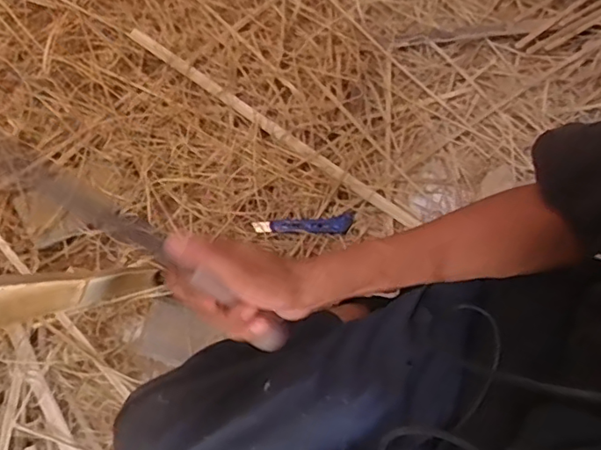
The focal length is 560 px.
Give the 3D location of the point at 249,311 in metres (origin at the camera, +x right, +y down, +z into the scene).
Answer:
(-0.043, 0.073, 0.474)

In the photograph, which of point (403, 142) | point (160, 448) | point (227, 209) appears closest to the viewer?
point (160, 448)

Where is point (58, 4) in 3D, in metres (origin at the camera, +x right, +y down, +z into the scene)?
(-0.454, -0.413, 1.054)

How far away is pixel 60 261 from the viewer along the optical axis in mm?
965

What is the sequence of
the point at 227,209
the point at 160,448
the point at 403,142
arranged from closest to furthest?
1. the point at 160,448
2. the point at 227,209
3. the point at 403,142

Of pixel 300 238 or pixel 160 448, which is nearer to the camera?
pixel 160 448

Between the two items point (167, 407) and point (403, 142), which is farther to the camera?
point (403, 142)

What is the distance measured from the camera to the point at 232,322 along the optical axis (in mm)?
482

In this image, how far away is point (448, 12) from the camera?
1.102 metres

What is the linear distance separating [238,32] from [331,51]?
0.174 metres

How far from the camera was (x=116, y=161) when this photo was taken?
3.202 feet

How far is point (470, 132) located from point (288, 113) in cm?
33.3

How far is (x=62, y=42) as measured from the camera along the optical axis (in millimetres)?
1035

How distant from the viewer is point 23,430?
876 millimetres

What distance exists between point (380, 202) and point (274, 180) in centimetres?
18.7

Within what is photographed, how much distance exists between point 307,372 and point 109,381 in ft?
1.499

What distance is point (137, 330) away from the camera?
97.7 cm

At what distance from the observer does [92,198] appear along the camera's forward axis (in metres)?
0.974

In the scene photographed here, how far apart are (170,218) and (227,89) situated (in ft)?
0.822

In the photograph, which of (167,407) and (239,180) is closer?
(167,407)

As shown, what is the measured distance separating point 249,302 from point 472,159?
686mm

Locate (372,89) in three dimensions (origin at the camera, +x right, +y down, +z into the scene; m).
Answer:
(0.133, -0.249, 1.032)

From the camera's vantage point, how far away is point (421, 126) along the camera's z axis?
40.64 inches
